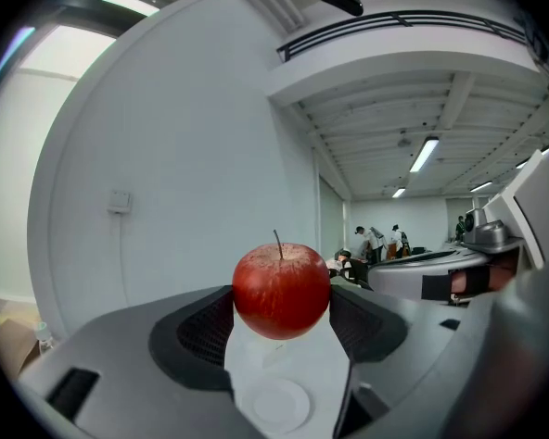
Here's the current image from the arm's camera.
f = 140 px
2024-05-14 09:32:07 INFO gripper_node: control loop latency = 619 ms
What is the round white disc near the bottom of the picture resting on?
A white surface
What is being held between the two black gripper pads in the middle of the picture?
It is a red apple with a thin stem.
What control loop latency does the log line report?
619 ms
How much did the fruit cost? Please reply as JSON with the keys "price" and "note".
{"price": null, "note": "The photo can't show what the fruit cost."}
In this picture, how far from the camera is the apple at x=282, y=290 (cm)? Just the number.
7
Tell me the distance from the camera to pixel x=271, y=187. I need it in cm. Just the number.
108
